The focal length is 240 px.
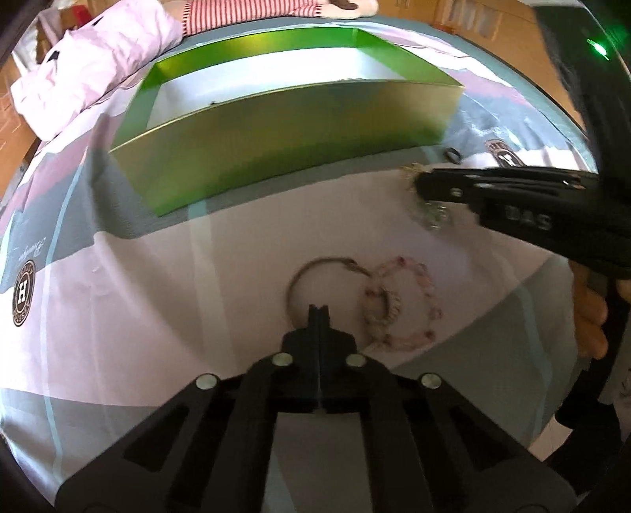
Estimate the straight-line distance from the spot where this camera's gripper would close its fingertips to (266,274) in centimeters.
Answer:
3.7

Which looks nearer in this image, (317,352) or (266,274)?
(317,352)

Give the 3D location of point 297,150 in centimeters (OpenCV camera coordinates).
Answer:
(-1.3, -7.0, 15.9)

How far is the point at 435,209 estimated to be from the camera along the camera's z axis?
0.167 meters

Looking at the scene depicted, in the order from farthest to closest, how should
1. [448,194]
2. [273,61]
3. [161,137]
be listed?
[273,61]
[448,194]
[161,137]

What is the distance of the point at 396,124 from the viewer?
0.544 ft

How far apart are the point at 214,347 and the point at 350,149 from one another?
0.544 ft

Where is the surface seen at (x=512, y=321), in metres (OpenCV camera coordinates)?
(0.141, 0.050, 0.127)

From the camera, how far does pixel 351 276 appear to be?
0.141 m

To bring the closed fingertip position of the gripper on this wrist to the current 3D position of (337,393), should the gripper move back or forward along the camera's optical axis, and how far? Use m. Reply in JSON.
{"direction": "back", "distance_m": 0.065}

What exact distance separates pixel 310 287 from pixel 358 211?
6.3cm

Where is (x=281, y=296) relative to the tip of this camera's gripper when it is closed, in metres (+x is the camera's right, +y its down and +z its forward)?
(-0.019, -0.010, 0.003)

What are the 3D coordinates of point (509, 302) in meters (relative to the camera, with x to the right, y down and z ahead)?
(0.143, 0.037, 0.134)

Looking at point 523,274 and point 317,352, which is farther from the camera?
point 523,274

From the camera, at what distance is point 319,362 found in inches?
3.13

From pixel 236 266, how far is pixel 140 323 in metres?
0.076

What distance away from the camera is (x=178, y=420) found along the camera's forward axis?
2.03 inches

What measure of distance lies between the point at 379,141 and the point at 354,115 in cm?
4.0

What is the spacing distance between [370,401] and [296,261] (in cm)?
9.7

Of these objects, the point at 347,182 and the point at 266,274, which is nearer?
the point at 266,274

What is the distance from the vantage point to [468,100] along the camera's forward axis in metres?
0.277

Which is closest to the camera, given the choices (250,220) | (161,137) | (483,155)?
(161,137)

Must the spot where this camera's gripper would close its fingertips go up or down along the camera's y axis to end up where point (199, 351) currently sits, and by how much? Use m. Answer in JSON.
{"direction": "down", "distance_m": 0.021}

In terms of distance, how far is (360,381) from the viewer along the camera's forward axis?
0.228 ft

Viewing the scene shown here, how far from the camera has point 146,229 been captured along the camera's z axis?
0.150 metres

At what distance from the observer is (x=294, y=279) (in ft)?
0.454

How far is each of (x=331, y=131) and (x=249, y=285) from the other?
0.115 m
